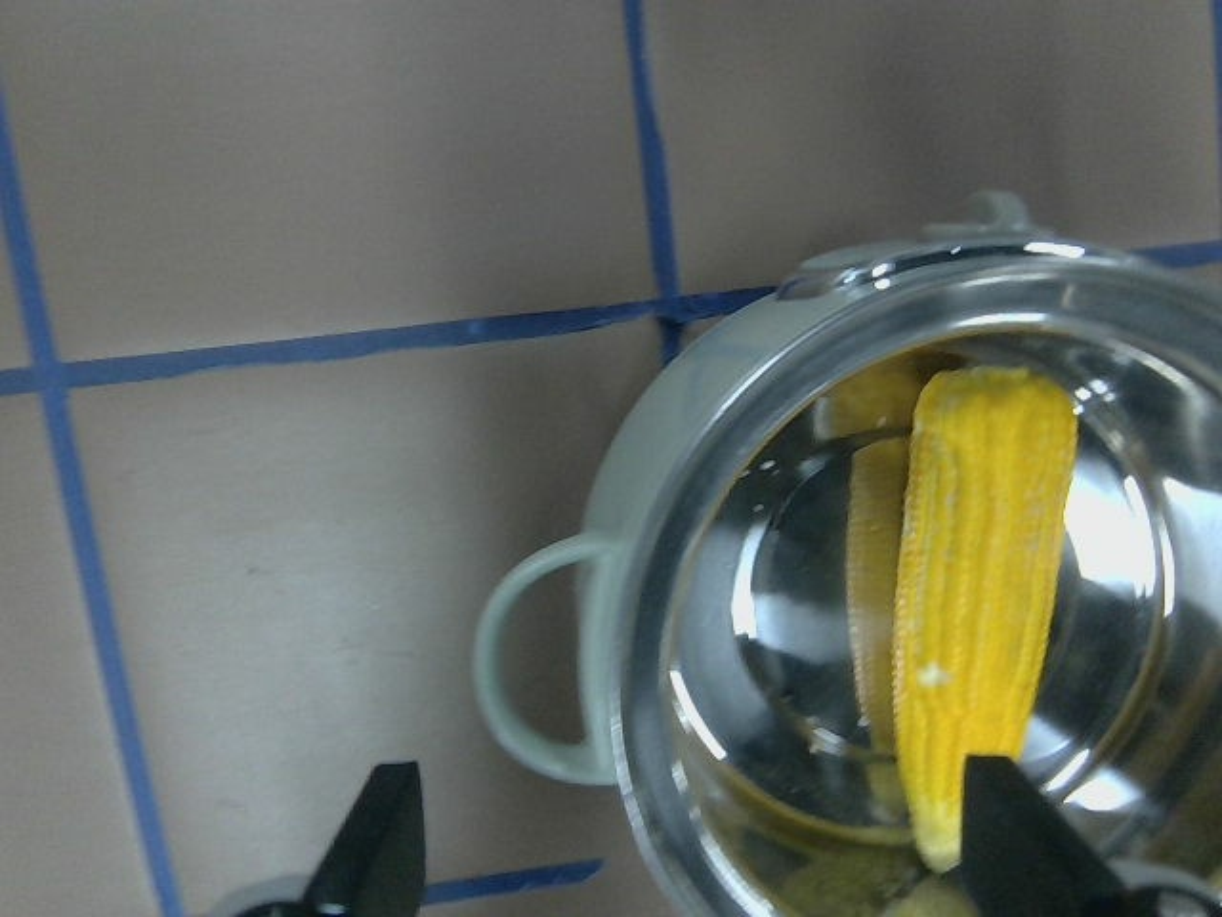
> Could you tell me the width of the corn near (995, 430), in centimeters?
5.1 centimeters
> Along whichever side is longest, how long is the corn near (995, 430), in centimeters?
17.7 centimeters
